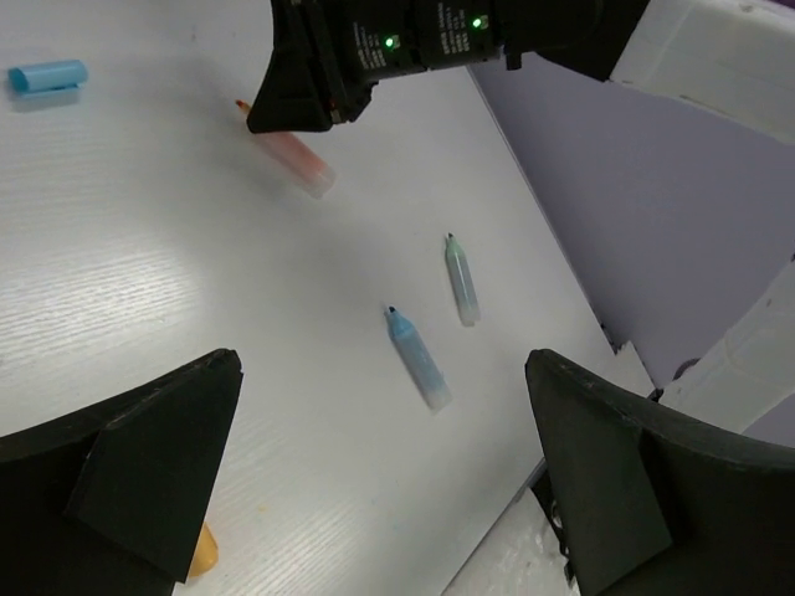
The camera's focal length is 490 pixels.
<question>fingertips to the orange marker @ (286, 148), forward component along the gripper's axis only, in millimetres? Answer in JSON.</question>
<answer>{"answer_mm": 302}</answer>
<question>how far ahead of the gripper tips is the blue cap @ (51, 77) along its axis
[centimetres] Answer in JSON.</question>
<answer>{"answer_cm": 22.2}</answer>
